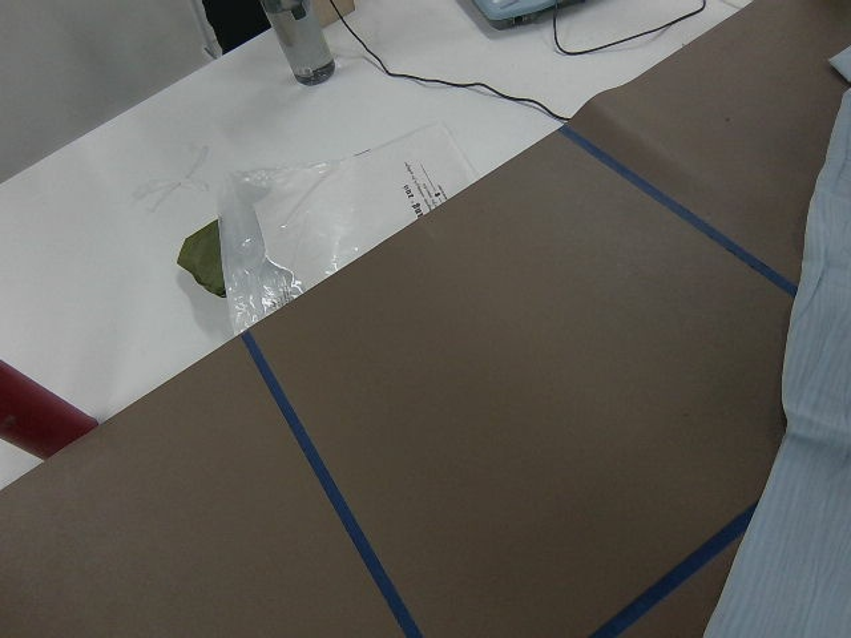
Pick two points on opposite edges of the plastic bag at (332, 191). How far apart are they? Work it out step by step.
Real size: about 35.6 cm
Edge pixels: (222, 262), (436, 125)
Size in pixels = sqrt((436 - 222)^2 + (262 - 125)^2) = 254 px
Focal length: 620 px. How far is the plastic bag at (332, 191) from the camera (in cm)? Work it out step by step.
Depth = focal length * real size / size in pixels = 620 * 35.6 / 254 = 86.9 cm
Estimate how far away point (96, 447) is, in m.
0.579
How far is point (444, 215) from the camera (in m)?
0.640
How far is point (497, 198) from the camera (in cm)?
63.6
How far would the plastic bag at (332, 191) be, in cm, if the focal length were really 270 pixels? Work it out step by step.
Depth = focal length * real size / size in pixels = 270 * 35.6 / 254 = 37.8 cm
